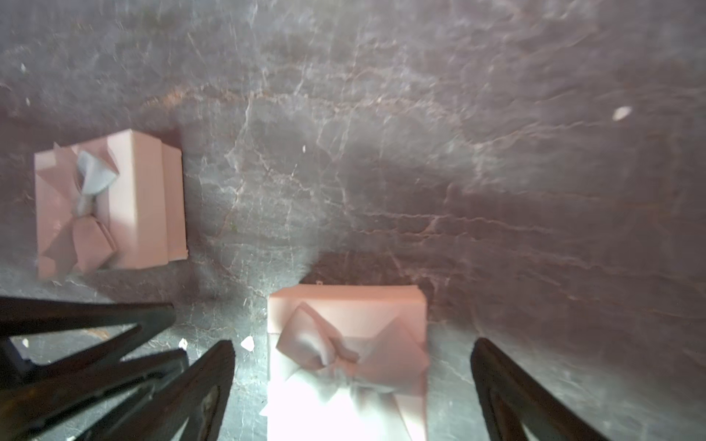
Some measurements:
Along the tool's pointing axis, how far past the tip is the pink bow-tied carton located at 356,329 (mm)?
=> It's 14mm.
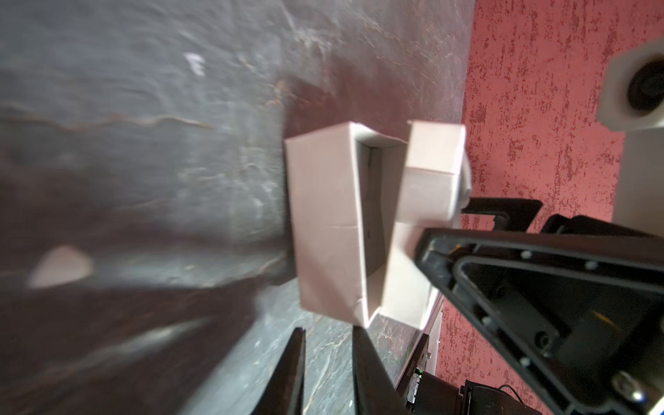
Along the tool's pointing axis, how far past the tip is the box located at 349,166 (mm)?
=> It's 21mm.
